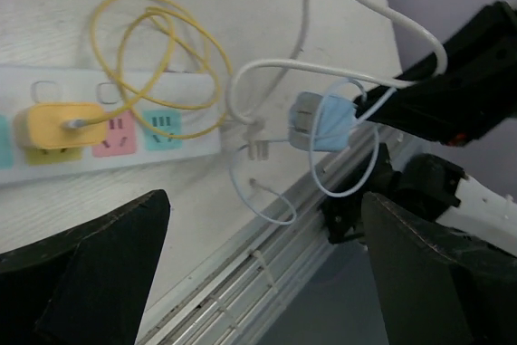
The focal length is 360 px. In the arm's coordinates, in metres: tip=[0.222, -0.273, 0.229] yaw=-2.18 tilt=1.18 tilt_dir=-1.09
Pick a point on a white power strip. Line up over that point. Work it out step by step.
White power strip: pixel (131, 145)
Where the gripper would land: (83, 192)
Error right in the image: about 0.026 m
Error up in the image: about 0.040 m
Image right, in the arm's axes = (cos(yaw), sin(yaw)) = (cos(-2.18), sin(-2.18)) = (-0.572, -0.820)
Image up, in the arm's axes = (-sin(yaw), cos(yaw)) = (0.820, -0.572)
Move = error right * image right + error up * image up = 0.026 * (-0.572, -0.820) + 0.040 * (0.820, -0.572) = (0.018, -0.044) m
Target = tip + move = (0.222, -0.273) + (0.018, -0.044) = (0.240, -0.317) m
Length of the move = sqrt(0.018^2 + (-0.044)^2) = 0.048 m
Lined up before moving (within 0.02 m)? 0.048 >= 0.02, so no
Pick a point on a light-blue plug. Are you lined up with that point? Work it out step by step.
Light-blue plug: pixel (339, 111)
Where the gripper would land: (83, 192)
Error right in the image: about 0.111 m
Error up in the image: about 0.060 m
Image right, in the arm's axes = (cos(yaw), sin(yaw)) = (cos(-2.18), sin(-2.18)) = (-0.572, -0.820)
Image up, in the arm's axes = (-sin(yaw), cos(yaw)) = (0.820, -0.572)
Move = error right * image right + error up * image up = 0.111 * (-0.572, -0.820) + 0.060 * (0.820, -0.572) = (-0.014, -0.125) m
Target = tip + move = (0.222, -0.273) + (-0.014, -0.125) = (0.208, -0.398) m
Length of the move = sqrt((-0.014)^2 + (-0.125)^2) = 0.126 m
Lined up (within 0.02 m)? 0.126 >= 0.02, so no
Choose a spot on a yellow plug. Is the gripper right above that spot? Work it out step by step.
Yellow plug: pixel (41, 129)
Where the gripper would land: (83, 192)
Error right in the image: about -0.049 m
Error up in the image: about 0.040 m
Image right, in the arm's axes = (cos(yaw), sin(yaw)) = (cos(-2.18), sin(-2.18)) = (-0.572, -0.820)
Image up, in the arm's axes = (-sin(yaw), cos(yaw)) = (0.820, -0.572)
Move = error right * image right + error up * image up = -0.049 * (-0.572, -0.820) + 0.040 * (0.820, -0.572) = (0.061, 0.017) m
Target = tip + move = (0.222, -0.273) + (0.061, 0.017) = (0.283, -0.256) m
Length of the move = sqrt(0.061^2 + 0.017^2) = 0.063 m
Lined up (within 0.02 m)? 0.063 >= 0.02, so no
